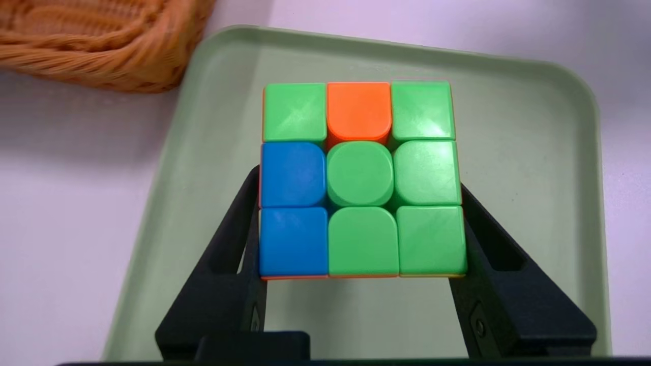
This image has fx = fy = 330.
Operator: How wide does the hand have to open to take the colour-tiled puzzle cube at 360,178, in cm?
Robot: Maybe 6.1cm.
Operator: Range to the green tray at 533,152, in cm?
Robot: Around 21.3cm.
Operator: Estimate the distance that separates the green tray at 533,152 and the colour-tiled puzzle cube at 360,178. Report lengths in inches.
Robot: My estimate is 6.7in.
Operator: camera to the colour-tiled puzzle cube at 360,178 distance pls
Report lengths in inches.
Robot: Close to 3.9in.
